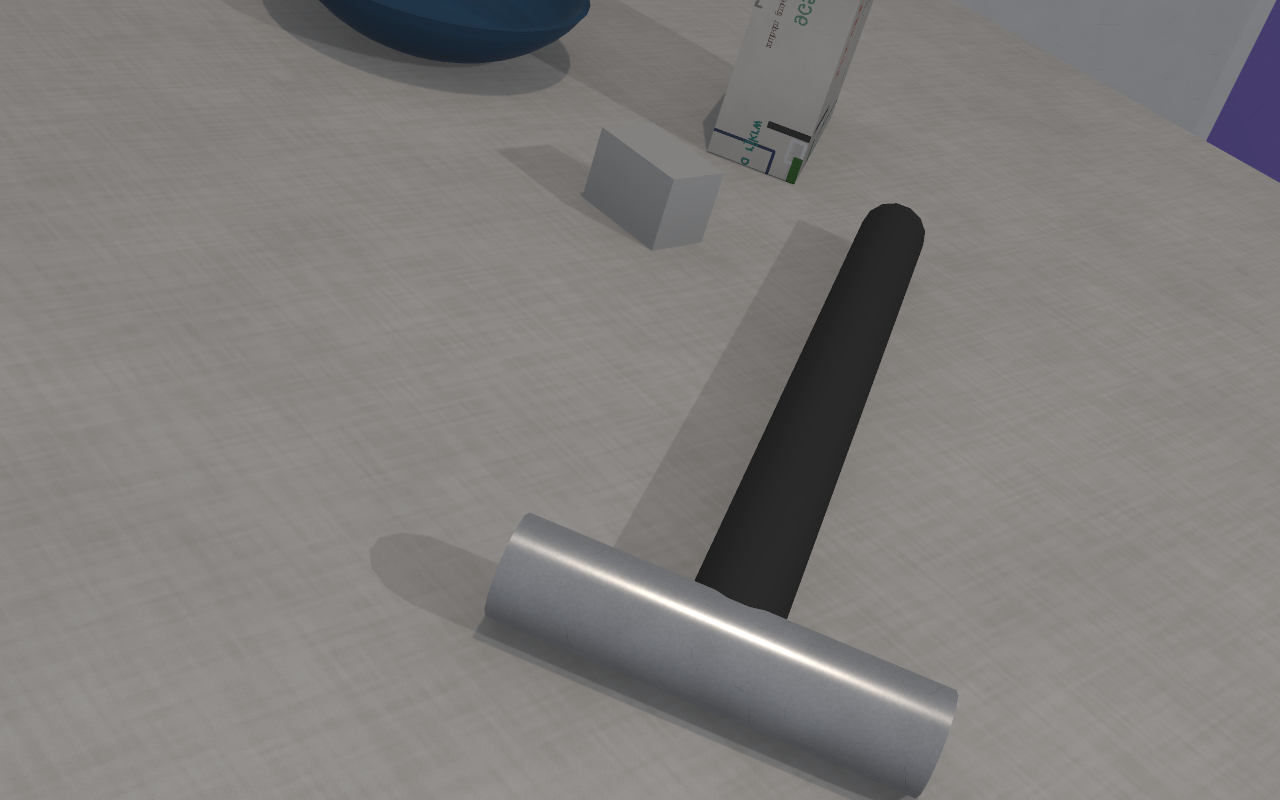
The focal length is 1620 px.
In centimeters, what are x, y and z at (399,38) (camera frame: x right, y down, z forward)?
(-9.6, -14.4, 64.7)

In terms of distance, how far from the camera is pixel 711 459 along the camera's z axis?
48.0 centimetres

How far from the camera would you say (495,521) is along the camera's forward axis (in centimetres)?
42.6

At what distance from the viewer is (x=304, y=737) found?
34.5 centimetres

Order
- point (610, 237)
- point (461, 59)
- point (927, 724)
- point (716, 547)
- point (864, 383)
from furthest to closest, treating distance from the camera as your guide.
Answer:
point (461, 59), point (610, 237), point (864, 383), point (716, 547), point (927, 724)

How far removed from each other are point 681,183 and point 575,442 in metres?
0.143

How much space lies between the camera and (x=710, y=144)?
674mm

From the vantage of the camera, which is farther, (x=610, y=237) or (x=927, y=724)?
(x=610, y=237)

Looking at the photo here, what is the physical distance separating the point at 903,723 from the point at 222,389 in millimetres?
204

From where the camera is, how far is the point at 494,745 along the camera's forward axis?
14.12 inches

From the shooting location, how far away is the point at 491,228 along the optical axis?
56.5 cm

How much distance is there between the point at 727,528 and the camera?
16.42 inches

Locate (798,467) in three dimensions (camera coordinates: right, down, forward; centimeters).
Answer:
(4.3, 1.8, 44.1)

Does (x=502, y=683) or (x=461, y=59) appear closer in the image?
(x=502, y=683)

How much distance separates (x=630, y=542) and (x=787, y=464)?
0.157ft

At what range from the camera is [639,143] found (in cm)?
58.9

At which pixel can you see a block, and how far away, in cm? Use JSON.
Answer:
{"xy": [652, 185], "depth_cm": 57.9}

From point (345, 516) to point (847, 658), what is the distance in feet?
0.431
